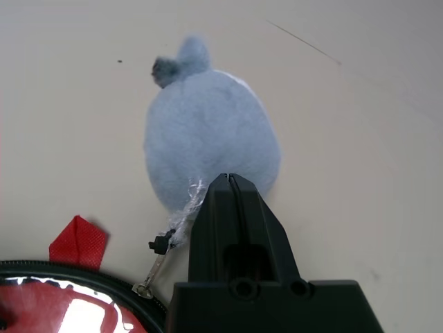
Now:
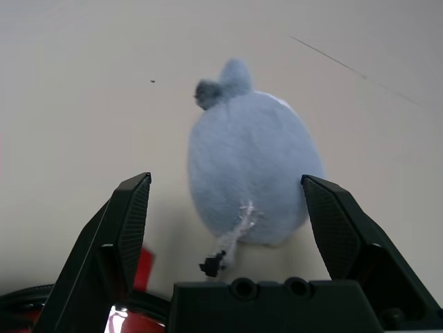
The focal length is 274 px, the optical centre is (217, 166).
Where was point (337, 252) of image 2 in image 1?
on the gripper
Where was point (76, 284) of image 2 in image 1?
on the gripper
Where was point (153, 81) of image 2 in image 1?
[116, 64]
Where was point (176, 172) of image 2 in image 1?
[134, 154]
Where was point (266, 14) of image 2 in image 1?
out of view
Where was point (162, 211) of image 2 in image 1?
[118, 193]
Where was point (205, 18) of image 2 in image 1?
out of view
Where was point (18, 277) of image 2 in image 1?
out of view
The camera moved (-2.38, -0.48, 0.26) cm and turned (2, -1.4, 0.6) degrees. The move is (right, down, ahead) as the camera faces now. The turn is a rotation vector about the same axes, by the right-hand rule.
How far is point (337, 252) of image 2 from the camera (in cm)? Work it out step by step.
In image 1: it moves with the camera, so can't triangulate
Depth ≈ 9.5 cm
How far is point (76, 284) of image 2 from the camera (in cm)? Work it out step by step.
In image 1: it moves with the camera, so can't triangulate
Depth ≈ 6.6 cm
